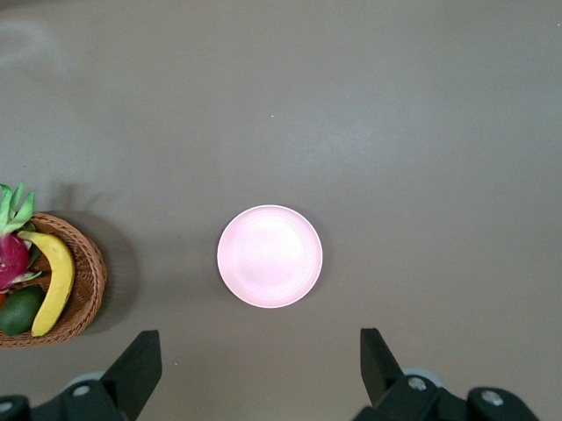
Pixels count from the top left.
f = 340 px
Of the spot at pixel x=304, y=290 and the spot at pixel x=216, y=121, the spot at pixel x=304, y=290 is higher.
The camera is 656 mm above the table.
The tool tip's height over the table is 498 mm.
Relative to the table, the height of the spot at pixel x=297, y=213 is 24 mm.
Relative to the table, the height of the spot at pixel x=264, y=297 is 17 mm.
